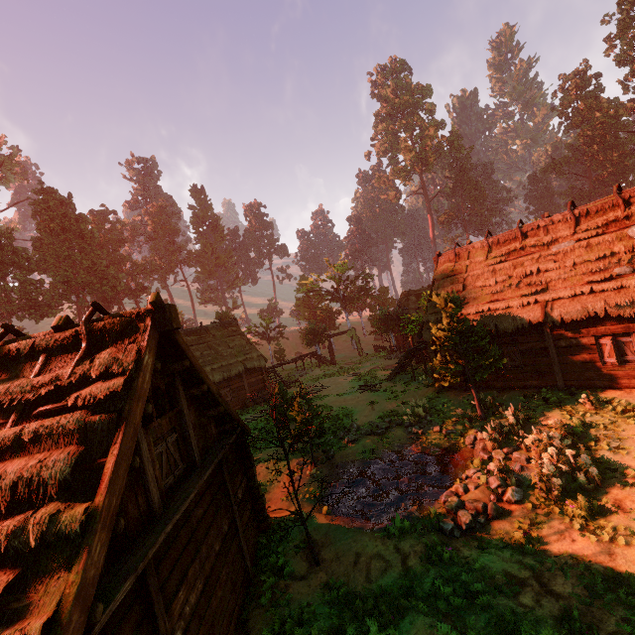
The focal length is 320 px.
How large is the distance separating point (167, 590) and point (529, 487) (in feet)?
33.8

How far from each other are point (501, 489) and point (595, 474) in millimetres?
2531

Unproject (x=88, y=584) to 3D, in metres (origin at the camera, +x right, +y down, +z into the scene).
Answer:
(-2.73, 3.19, 3.79)

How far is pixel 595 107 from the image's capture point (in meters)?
54.2

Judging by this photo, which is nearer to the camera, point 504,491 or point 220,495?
point 220,495

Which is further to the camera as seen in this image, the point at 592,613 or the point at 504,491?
the point at 504,491

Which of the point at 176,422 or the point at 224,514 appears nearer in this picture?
the point at 176,422

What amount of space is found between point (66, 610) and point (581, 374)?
17.3 metres

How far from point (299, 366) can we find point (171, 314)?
3307 cm

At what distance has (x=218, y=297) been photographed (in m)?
69.4

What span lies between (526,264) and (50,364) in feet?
61.7

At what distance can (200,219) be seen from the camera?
213 ft

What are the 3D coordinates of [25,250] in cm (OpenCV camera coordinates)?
(-3678, -843, 3997)

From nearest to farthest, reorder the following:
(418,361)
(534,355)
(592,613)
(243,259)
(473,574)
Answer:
1. (592,613)
2. (473,574)
3. (534,355)
4. (418,361)
5. (243,259)

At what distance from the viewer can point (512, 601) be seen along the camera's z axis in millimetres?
6426

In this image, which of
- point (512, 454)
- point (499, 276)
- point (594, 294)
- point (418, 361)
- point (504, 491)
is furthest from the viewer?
point (418, 361)

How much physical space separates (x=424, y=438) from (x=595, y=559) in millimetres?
8441

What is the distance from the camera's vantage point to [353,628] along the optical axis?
6.94 meters

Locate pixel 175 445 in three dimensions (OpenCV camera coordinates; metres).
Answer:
(-3.41, 3.08, 7.61)

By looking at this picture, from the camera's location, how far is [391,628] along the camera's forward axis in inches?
252

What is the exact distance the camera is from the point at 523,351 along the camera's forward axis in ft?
49.4

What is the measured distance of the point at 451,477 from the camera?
12.2 m

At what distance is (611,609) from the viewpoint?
5887 mm
